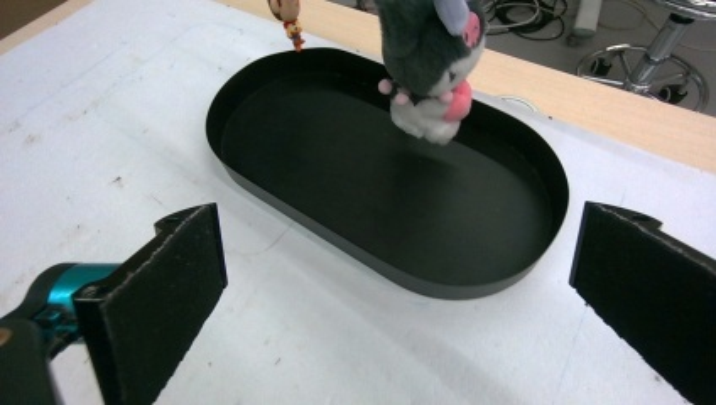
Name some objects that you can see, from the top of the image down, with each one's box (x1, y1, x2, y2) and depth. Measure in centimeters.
- metal swivel stool: [578, 0, 716, 111], 92.9 cm
- gray plush toy: [375, 0, 486, 145], 20.9 cm
- black oval tray: [206, 49, 567, 299], 32.7 cm

